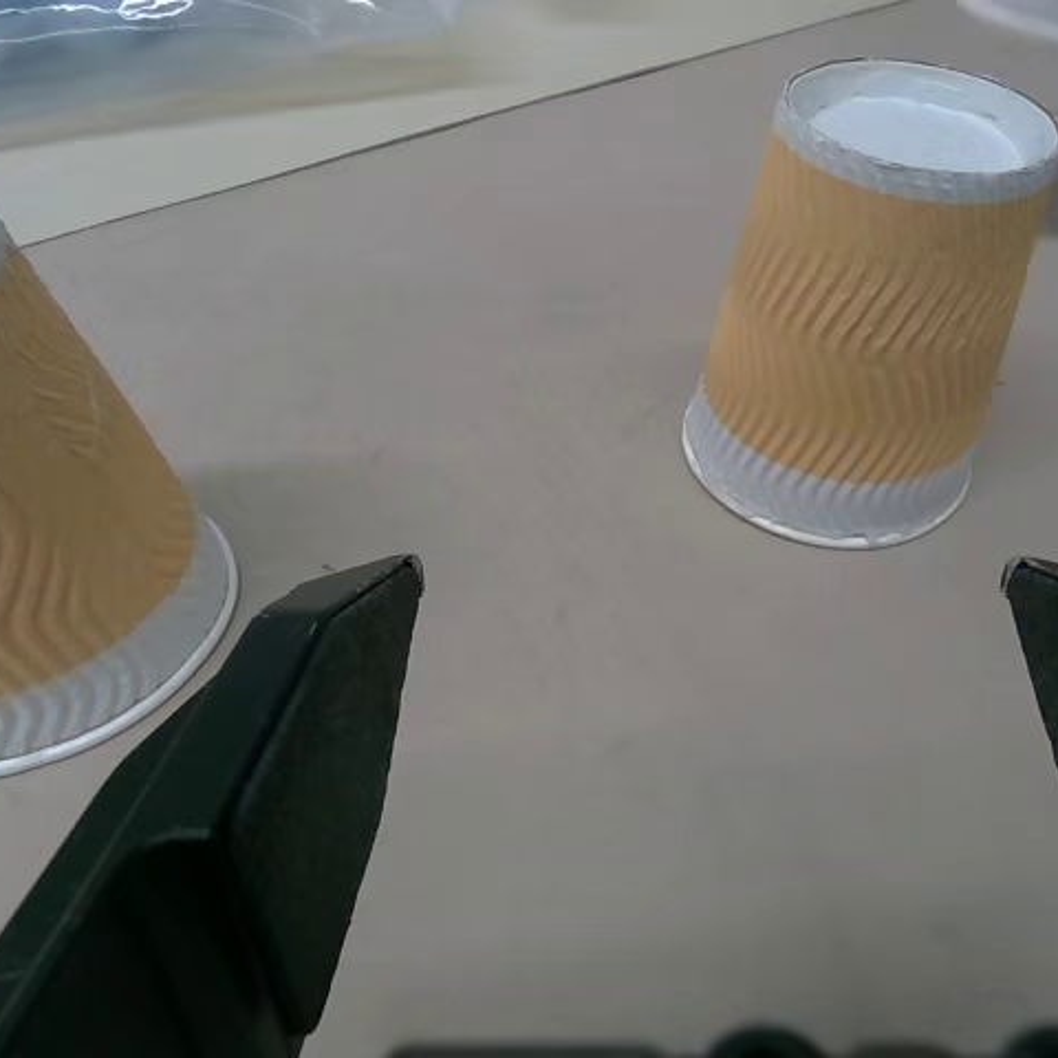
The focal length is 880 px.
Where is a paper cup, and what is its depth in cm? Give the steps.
Pixel: (832, 424)
Edges: (802, 538), (933, 67)
Apparent span = √((933 − 802)² + (538 − 67)²) = 489 px
Real span ≈ 10.3 cm
Depth = focal length × real span / apparent span = 880 × 10.3 / 489 = 18.5 cm
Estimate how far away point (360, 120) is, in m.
0.330
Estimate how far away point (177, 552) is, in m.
0.171
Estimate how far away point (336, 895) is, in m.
0.073
